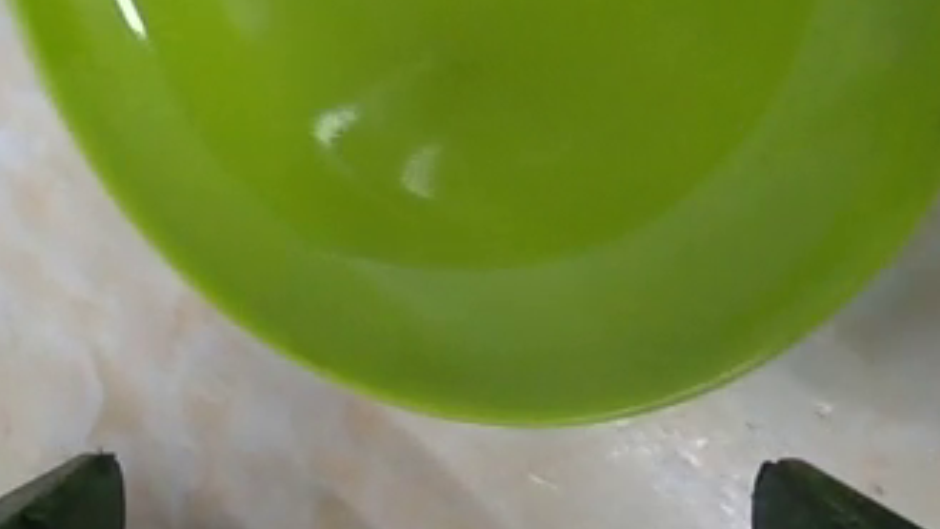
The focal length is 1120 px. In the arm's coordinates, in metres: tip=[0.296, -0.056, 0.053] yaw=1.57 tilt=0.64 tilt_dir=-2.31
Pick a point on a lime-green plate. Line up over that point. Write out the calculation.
Lime-green plate: pixel (521, 1)
Going straight down, the gripper lands at: (515, 401)
Offset right in the picture: about -0.006 m
Offset up in the picture: about 0.056 m
Picture right, in the arm's axes = (cos(yaw), sin(yaw)) = (cos(1.57), sin(1.57)) = (0.001, 1.000)
Picture up, in the arm's axes = (-sin(yaw), cos(yaw)) = (-1.000, 0.001)
Move = offset right * picture right + offset up * picture up = -0.006 * (0.001, 1.000) + 0.056 * (-1.000, 0.001) = (-0.056, -0.006) m
New position = tip + move = (0.296, -0.056) + (-0.056, -0.006) = (0.240, -0.062) m
Distance to move = sqrt((-0.056)^2 + (-0.006)^2) = 0.056 m
Lined up to begin with (within 0.02 m)? 0.056 >= 0.02, so no
